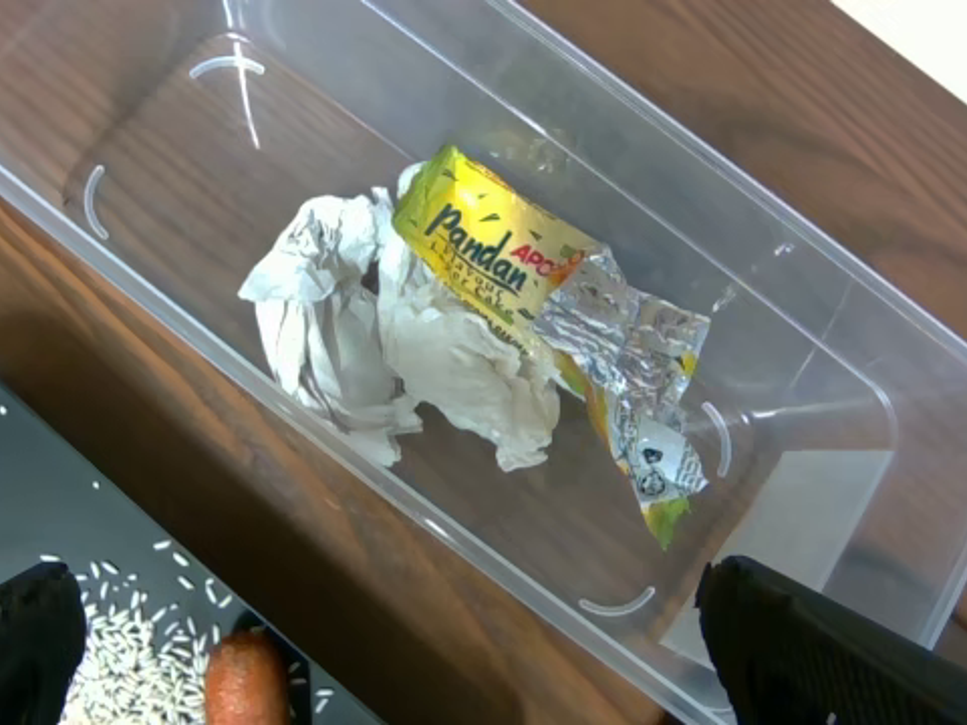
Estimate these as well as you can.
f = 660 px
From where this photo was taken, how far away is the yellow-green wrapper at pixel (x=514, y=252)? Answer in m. 0.239
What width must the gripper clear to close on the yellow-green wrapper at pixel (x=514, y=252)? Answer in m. 0.064
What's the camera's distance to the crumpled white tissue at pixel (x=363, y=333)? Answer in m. 0.239
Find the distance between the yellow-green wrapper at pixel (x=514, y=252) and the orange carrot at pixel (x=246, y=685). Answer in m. 0.174
